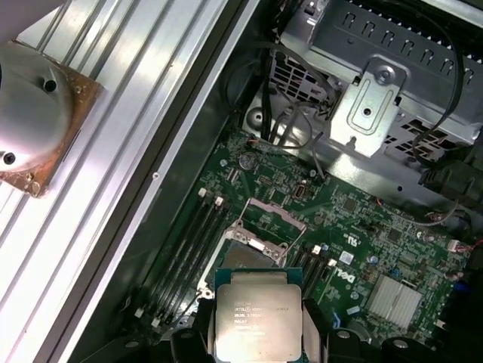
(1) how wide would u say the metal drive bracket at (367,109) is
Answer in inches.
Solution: 1.9in
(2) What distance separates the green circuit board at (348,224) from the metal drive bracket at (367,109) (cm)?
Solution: 13.2cm
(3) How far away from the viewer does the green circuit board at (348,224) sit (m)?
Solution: 0.330m
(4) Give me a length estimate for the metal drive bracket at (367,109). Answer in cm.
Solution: 8.2cm
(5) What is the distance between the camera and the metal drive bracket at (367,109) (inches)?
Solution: 10.1in
